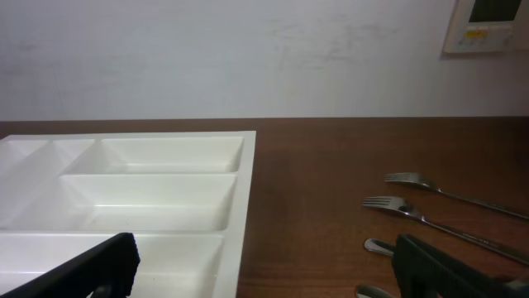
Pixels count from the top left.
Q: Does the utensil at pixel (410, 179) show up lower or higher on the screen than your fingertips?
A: higher
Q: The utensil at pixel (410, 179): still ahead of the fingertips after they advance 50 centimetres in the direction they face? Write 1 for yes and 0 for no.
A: 0
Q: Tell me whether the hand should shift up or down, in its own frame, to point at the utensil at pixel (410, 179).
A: down
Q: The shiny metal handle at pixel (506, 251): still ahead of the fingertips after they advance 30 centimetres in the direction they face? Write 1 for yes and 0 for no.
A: 0
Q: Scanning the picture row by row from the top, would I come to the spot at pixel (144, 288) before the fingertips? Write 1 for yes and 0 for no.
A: 0
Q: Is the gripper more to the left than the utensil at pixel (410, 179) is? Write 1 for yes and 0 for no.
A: 1
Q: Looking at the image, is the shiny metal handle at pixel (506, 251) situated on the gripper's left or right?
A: right
